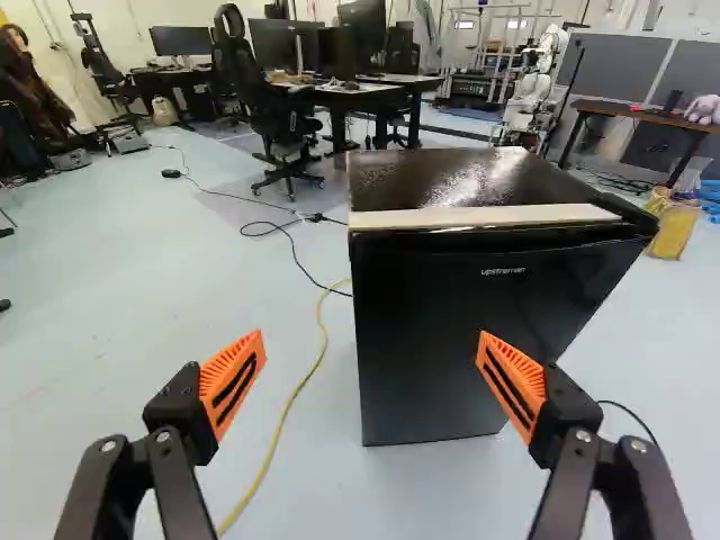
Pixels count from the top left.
What is the depth value of pixel <317, 33> in meters? About 2.26 m
What is the depth value of pixel <432, 394> in meters? About 0.67 m
What is the depth value of pixel <213, 180> in meters? About 2.68 m
What is the depth value of pixel <99, 149> in meters? About 3.49 m
What is the depth value of pixel <558, 325> in meters? About 0.53 m
What is the depth value of pixel <118, 298> in meters? About 1.40 m
What's the distance to pixel <313, 79> from the camera position in meters? About 2.22 m
Between pixel <118, 298> and pixel <432, 394>, how far is it in meters? About 1.67 m
